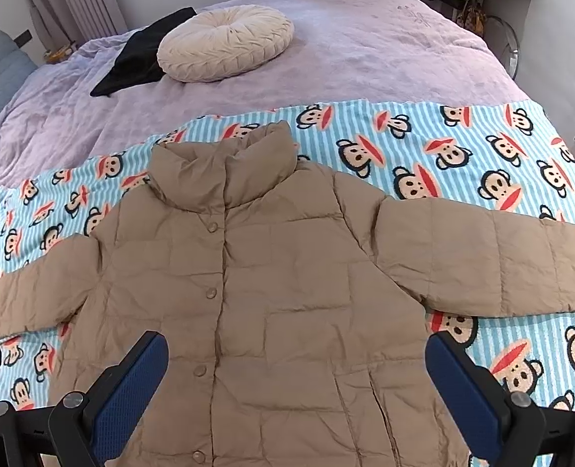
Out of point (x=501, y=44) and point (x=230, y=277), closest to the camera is point (x=230, y=277).
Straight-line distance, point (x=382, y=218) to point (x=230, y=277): 22 cm.
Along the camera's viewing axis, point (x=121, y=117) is 70 cm out.
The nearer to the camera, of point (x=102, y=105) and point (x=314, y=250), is point (x=314, y=250).
